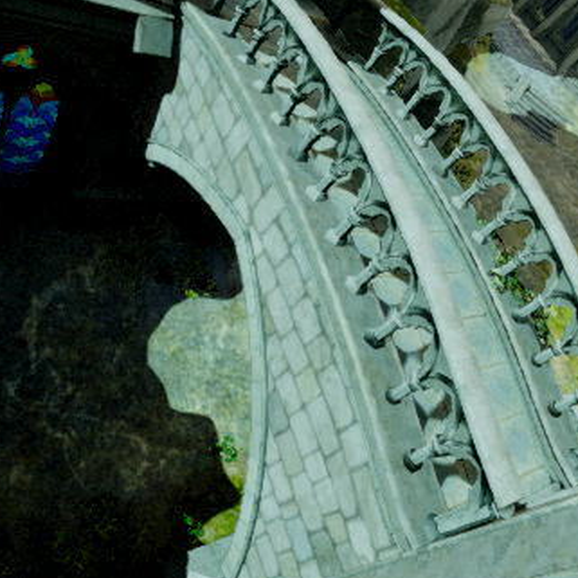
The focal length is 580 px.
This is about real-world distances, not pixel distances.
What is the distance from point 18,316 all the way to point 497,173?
9.45m

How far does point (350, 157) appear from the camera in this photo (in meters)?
6.82

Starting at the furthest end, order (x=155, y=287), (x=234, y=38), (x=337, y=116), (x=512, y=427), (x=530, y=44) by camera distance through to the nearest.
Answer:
(x=530, y=44)
(x=155, y=287)
(x=234, y=38)
(x=512, y=427)
(x=337, y=116)

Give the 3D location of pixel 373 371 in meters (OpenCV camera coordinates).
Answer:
(0.95, 0.91, 6.58)

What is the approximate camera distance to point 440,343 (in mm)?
6022

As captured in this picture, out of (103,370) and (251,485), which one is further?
(103,370)

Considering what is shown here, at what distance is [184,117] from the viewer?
9.59 metres

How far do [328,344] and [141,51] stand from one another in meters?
5.74

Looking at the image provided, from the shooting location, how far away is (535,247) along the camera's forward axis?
834 cm

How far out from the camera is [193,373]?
13280 mm

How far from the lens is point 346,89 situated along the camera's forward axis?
6.84 m

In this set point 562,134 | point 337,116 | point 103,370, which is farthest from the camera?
point 562,134

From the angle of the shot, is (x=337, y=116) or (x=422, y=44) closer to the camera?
(x=337, y=116)

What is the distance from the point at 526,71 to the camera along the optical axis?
3484 cm

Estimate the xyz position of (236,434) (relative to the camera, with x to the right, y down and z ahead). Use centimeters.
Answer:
(-115, 313, 1286)

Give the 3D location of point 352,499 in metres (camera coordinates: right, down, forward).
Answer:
(0.73, 2.42, 6.90)

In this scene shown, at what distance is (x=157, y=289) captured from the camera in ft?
45.2

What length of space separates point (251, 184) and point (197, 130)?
1.85 metres

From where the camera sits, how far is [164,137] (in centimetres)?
1019

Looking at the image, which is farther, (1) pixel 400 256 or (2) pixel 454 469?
(2) pixel 454 469

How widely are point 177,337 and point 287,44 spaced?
7818 mm

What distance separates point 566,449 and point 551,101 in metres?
31.6

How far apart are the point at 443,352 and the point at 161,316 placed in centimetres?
894
